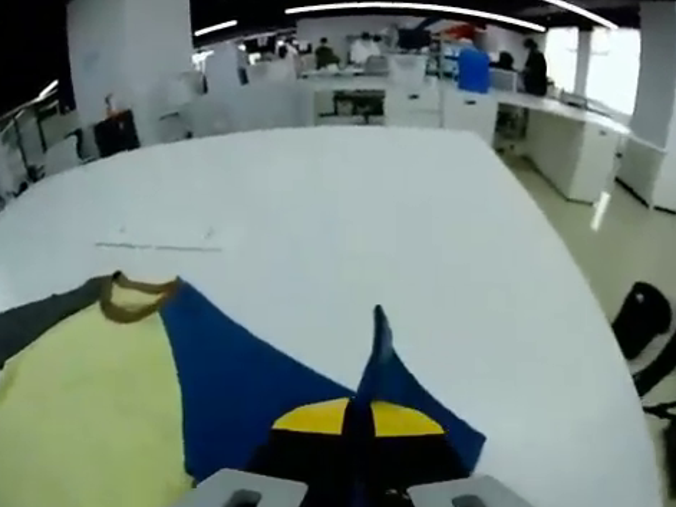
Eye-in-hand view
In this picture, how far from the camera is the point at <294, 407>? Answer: 7.6 in.
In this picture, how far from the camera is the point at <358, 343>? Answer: 9.5 in.
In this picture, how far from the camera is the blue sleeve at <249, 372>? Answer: 8.6 in.
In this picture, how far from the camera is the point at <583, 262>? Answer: 57.6 in.
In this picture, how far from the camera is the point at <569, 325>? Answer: 8.9 in.
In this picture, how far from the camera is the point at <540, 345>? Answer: 8.5 in.
